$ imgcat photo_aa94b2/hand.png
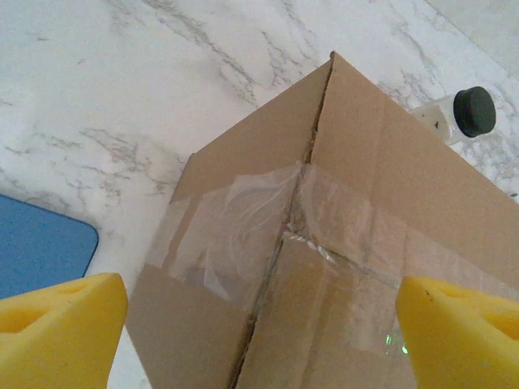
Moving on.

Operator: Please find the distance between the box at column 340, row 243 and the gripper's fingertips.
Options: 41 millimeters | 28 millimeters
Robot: 28 millimeters
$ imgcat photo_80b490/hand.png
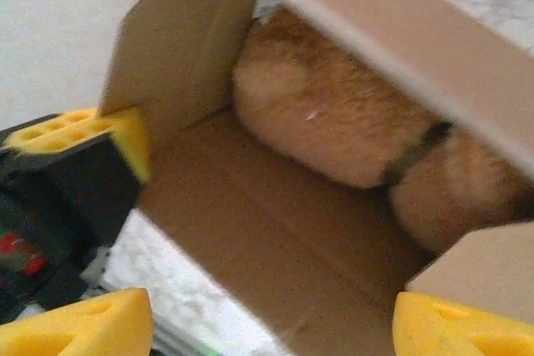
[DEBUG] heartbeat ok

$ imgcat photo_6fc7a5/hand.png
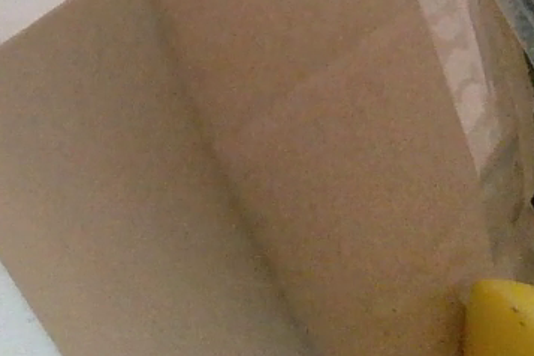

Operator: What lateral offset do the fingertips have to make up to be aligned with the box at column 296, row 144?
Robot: right: 11 millimeters
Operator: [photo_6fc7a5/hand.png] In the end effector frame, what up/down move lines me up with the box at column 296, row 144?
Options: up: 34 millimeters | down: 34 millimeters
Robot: up: 34 millimeters
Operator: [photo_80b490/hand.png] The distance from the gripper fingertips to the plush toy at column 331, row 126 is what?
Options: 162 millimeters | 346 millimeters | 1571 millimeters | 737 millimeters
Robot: 162 millimeters
